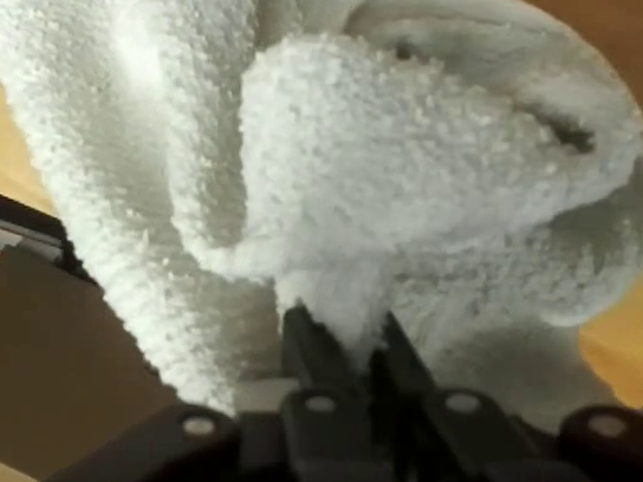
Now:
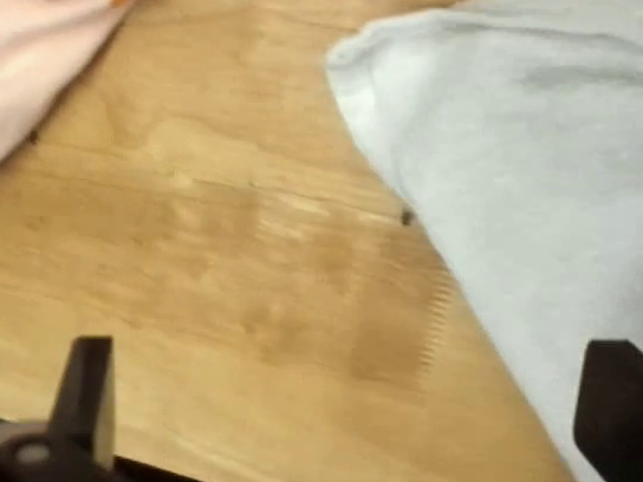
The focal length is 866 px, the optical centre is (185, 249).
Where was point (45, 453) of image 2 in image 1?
on the gripper
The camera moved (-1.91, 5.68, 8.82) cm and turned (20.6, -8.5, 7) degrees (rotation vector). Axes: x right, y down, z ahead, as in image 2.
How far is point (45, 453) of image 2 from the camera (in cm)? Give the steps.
Same point in image 1: it moves with the camera, so can't triangulate
Estimated depth ≈ 11.5 cm
